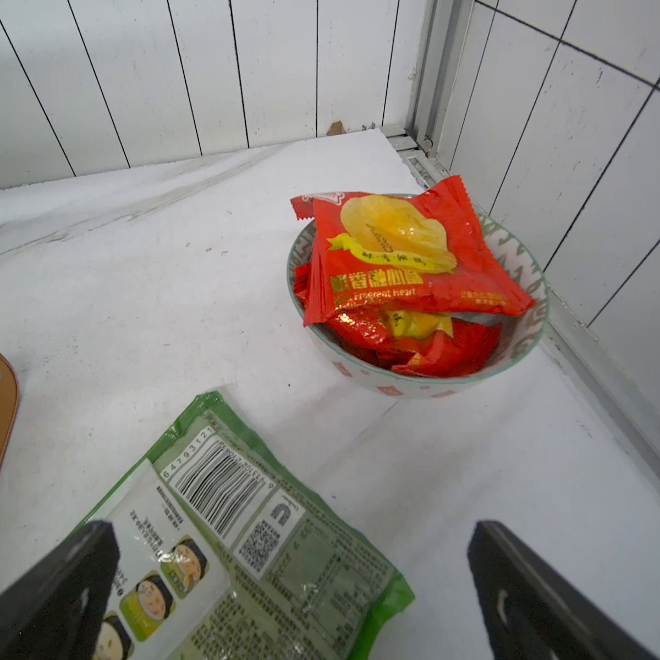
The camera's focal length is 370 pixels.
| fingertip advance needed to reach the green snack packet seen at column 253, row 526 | 1.6 in |
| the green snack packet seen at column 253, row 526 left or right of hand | left |
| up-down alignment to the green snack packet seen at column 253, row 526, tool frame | down: 1.9 in |
